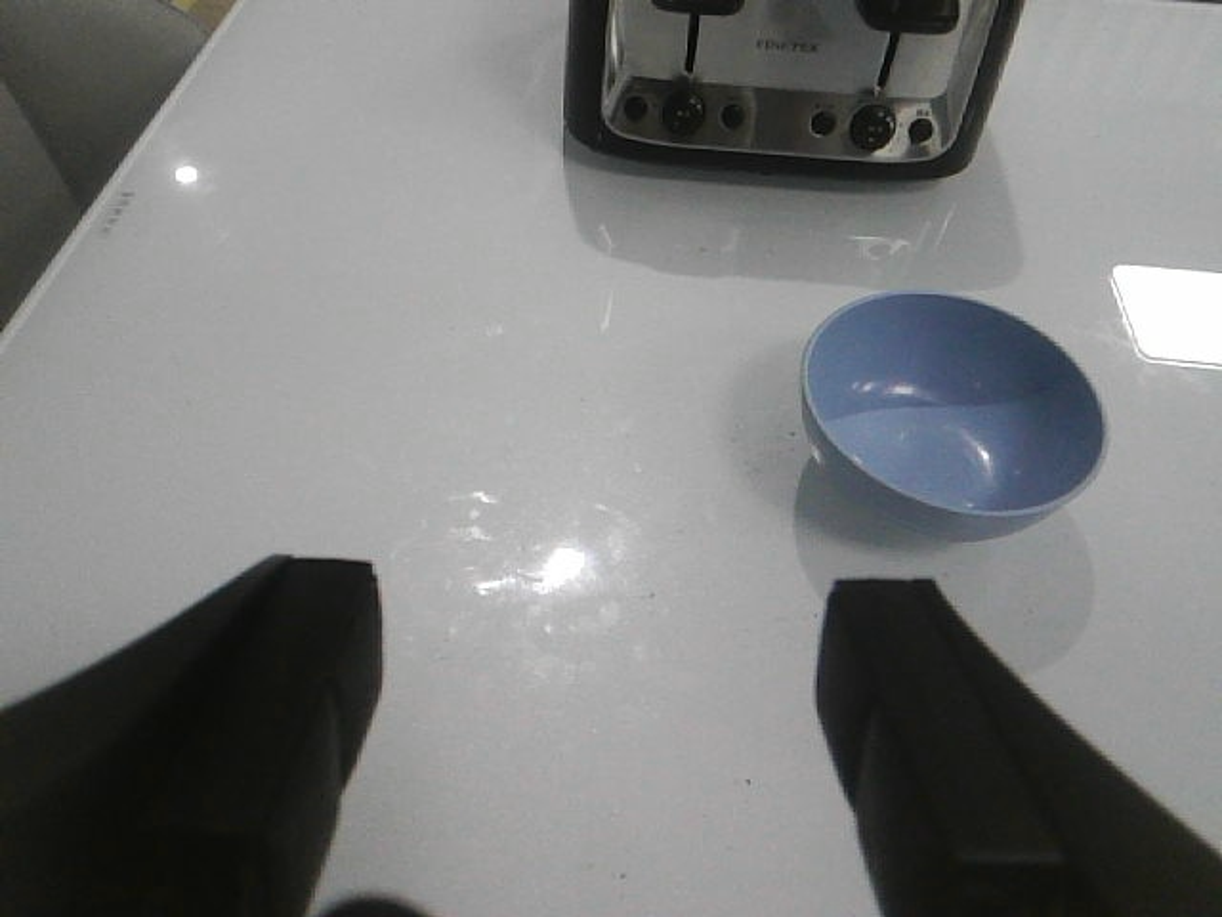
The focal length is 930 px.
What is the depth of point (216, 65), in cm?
67.9
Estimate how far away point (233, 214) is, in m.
0.572
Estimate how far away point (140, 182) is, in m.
0.588
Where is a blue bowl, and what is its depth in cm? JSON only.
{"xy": [948, 415], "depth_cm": 48.1}
